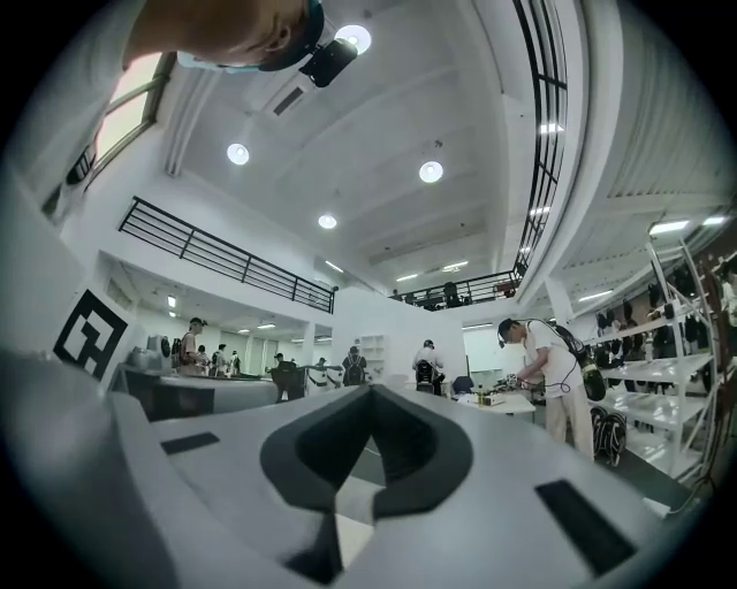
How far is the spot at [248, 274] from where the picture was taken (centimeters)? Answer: 378.1 cm
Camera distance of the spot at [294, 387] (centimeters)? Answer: 263.4 cm
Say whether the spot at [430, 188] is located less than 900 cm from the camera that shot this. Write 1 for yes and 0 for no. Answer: 1
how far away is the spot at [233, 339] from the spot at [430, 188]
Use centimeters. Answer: 950.6 cm
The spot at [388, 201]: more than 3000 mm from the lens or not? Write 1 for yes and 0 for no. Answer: 1
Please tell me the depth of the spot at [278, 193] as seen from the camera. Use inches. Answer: 178.7 in
